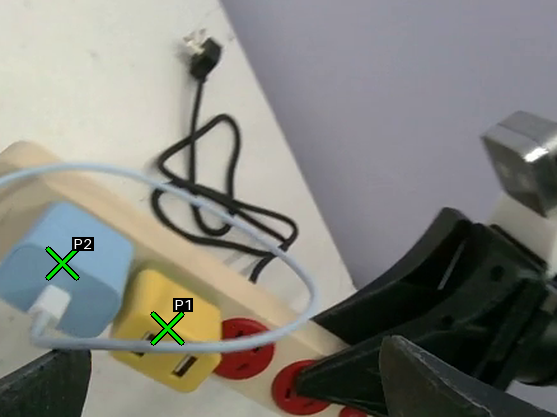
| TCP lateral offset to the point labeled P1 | Left: 2.7 cm. |
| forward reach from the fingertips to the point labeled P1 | 2.2 cm. |
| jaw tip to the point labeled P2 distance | 6.1 cm. |
